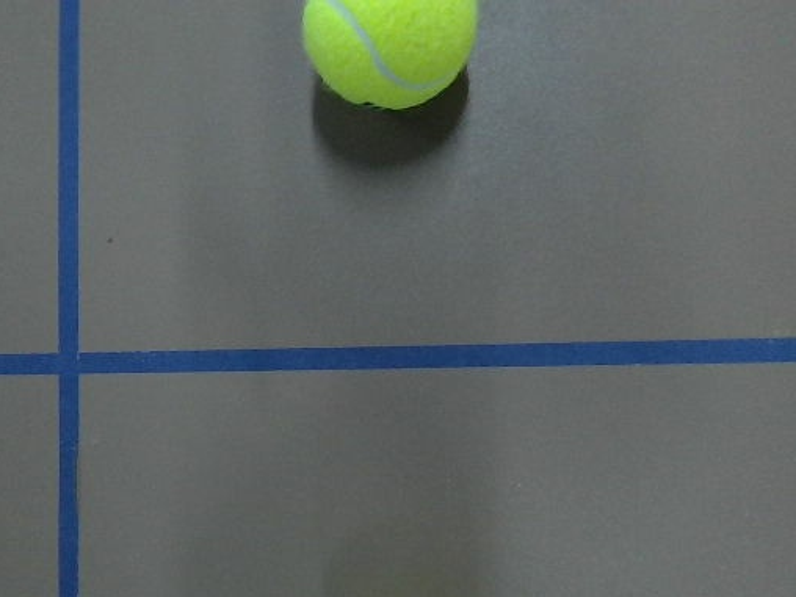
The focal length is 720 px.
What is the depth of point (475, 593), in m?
0.315
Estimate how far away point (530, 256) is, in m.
0.313
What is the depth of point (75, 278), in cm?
34.1
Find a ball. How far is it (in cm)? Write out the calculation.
Location: (384, 54)
Opposite edges: (307, 54), (469, 54)
Size in the image = 469 - 307 = 162 px
Real size: about 6.3 cm
Depth = focal length * real size / size in the image = 720 * 6.3 / 162 = 28.0 cm
